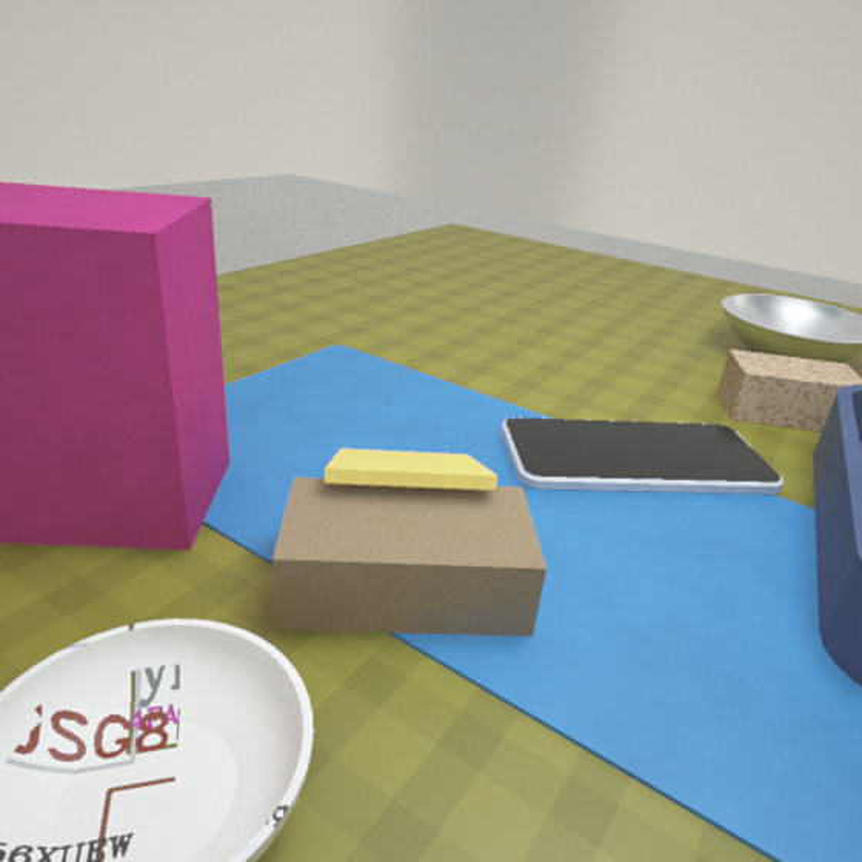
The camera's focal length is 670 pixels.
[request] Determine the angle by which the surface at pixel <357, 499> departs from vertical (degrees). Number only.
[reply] 90
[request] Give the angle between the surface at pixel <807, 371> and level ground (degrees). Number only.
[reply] 0
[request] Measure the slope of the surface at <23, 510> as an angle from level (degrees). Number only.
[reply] 90
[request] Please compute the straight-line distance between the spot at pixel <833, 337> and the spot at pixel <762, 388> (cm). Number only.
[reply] 20.7
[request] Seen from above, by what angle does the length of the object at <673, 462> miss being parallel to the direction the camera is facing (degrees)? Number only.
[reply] 83
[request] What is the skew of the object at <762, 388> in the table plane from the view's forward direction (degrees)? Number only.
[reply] 83
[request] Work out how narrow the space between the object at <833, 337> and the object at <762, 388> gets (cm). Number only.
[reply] 4.0
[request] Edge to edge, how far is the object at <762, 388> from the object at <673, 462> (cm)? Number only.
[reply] 3.5
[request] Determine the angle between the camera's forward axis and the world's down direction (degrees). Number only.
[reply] 62
